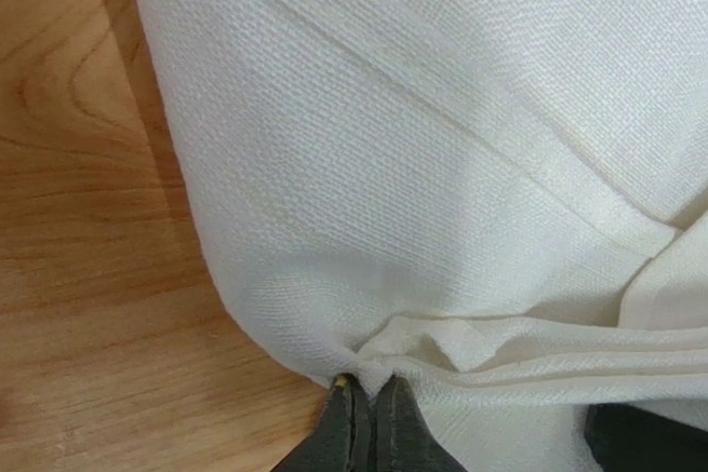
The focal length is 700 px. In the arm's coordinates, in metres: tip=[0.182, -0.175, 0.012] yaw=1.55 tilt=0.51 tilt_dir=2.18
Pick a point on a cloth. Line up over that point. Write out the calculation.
Cloth: pixel (586, 138)
Going straight down, the gripper lands at: (362, 376)
Offset right in the picture ≈ 0.051 m
Offset up in the picture ≈ 0.047 m
Picture right, in the arm's axes = (cos(yaw), sin(yaw)) = (cos(1.55), sin(1.55)) = (0.021, 1.000)
Picture up, in the arm's axes = (-sin(yaw), cos(yaw)) = (-1.000, 0.021)
Move = offset right × picture right + offset up × picture up = 0.051 × (0.021, 1.000) + 0.047 × (-1.000, 0.021) = (-0.046, 0.052) m
New position = tip + move = (0.182, -0.175) + (-0.046, 0.052) = (0.136, -0.123) m
Length of the move = √((-0.046)² + 0.052²) = 0.069 m
Lined up already (within 0.02 m)? 0.069 ≥ 0.02, so no
